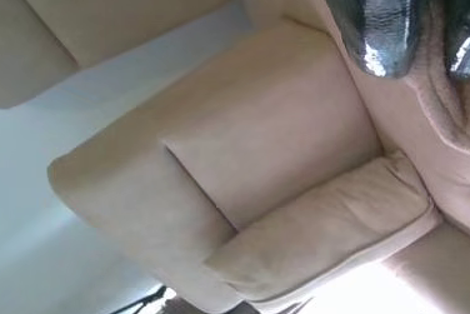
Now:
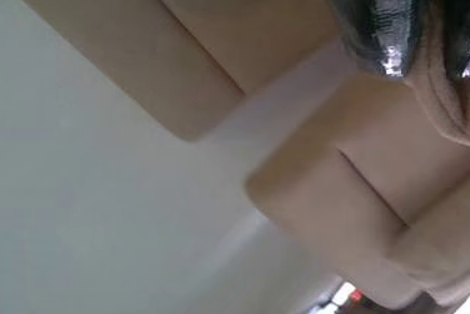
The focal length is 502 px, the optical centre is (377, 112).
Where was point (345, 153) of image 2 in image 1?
[173, 150]
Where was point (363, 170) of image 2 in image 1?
[191, 171]
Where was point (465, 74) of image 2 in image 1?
on the gripper
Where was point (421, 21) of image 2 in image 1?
on the gripper
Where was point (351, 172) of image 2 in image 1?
[178, 171]
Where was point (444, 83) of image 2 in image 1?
on the gripper
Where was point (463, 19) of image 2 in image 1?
on the gripper
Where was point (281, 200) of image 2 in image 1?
[89, 194]
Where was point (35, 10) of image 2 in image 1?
out of view
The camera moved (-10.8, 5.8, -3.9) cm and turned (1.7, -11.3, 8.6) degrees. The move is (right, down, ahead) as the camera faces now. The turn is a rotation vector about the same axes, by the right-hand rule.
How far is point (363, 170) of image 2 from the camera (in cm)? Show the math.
Same point in image 1: (191, 171)
Lens distortion: small
Without the rotation = (191, 171) rotated by (-1.7, 11.3, -8.6) degrees = (308, 202)
Parallax in x = 308 - 363 = -55 px
Pixels from centre = 308 - 377 = -69 px
Depth = (focal length × move right - pixels from centre × move ahead) / parallax = (502 × (-10.8) - (-69) × (-3.9)) / (-55) = (-5421.6 - 269.1) / (-55) = -5690.7 / (-55) = 103.5 cm
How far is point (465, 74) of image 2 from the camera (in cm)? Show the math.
Same point in image 1: it moves with the camera, so can't triangulate
Estimated depth ≈ 8.6 cm
